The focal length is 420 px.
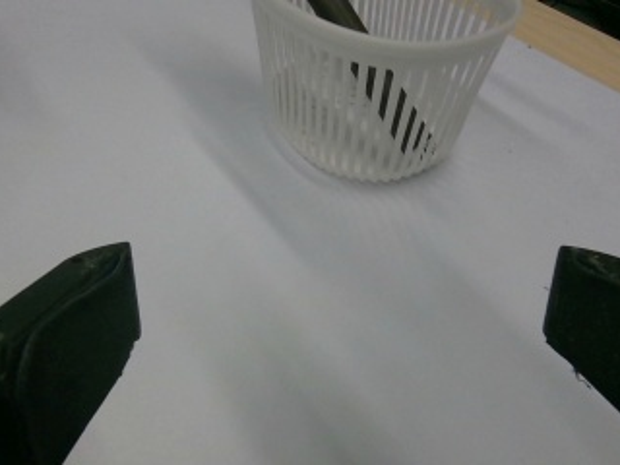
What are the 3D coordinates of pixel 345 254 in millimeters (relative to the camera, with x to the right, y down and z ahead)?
(19, 12, 219)

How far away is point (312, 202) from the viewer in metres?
0.238

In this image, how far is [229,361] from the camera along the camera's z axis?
189 millimetres

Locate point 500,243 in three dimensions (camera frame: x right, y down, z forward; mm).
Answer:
(100, 6, 222)

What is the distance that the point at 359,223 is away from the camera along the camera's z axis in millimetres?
230

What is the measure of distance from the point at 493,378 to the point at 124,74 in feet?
1.008

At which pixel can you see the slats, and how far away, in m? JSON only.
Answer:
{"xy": [384, 95], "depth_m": 0.192}

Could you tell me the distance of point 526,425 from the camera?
0.173 m

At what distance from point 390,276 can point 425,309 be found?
23 millimetres

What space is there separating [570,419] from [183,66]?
31.6 cm

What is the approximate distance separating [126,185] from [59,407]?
20.7 centimetres

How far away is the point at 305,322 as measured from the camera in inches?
7.83

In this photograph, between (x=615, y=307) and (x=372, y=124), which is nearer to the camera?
(x=615, y=307)

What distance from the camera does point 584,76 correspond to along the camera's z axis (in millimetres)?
295

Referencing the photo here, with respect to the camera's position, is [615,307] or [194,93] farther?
[194,93]

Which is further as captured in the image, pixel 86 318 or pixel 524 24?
pixel 524 24

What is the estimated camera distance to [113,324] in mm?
76

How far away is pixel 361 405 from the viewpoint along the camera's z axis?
0.584ft
